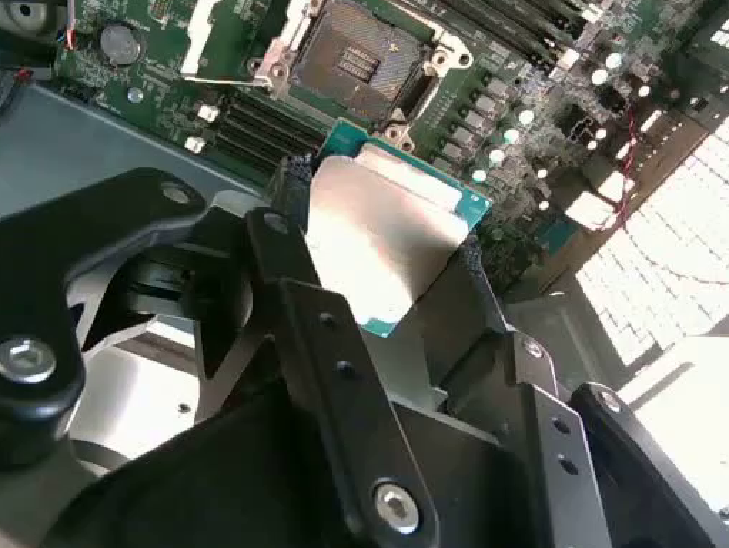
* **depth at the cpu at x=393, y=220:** 0.146m.
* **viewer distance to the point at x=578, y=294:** 0.324m.
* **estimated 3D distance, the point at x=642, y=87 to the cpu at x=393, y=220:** 0.220m.
